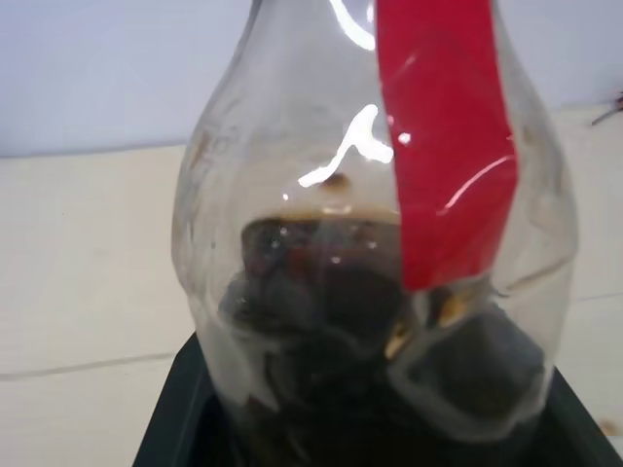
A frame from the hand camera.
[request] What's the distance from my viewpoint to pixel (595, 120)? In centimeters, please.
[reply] It's roughly 49.7 cm from the lens.
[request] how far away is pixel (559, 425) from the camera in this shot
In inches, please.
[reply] Roughly 2.5 in.
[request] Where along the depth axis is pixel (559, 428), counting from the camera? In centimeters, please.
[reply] About 6.3 cm from the camera.
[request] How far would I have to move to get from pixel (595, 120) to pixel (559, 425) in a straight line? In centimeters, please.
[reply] About 57.5 cm apart.
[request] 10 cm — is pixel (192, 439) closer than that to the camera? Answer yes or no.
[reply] yes
